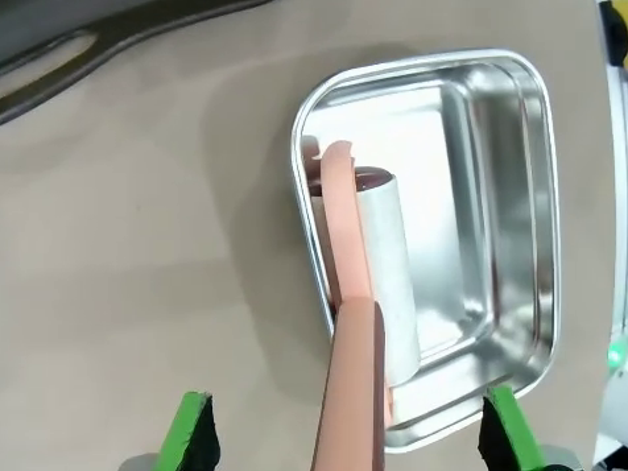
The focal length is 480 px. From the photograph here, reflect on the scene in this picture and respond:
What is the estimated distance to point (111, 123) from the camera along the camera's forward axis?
0.203 meters

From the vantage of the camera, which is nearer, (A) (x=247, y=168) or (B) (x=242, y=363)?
(A) (x=247, y=168)

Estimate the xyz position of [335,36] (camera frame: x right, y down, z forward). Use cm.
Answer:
(1.0, -9.9, 22.3)

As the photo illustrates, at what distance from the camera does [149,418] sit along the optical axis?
0.239 m

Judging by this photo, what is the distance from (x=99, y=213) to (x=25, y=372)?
0.313 feet

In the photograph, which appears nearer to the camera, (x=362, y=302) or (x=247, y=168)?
(x=362, y=302)

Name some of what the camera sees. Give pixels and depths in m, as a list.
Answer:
- pink handle (346, 381): 0.135 m

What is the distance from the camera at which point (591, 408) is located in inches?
14.13

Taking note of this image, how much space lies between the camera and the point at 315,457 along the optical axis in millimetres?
111

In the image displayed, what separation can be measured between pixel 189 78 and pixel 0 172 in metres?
0.100

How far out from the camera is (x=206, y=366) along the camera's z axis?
0.796ft

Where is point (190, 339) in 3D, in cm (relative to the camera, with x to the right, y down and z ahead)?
(-6.4, 5.3, 23.7)

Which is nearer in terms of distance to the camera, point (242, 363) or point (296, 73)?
point (296, 73)

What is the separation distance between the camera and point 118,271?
21.9cm

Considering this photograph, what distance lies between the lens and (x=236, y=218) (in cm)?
23.1

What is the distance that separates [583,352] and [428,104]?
0.242 meters

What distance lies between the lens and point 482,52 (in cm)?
18.7

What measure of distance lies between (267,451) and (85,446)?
10.9 centimetres
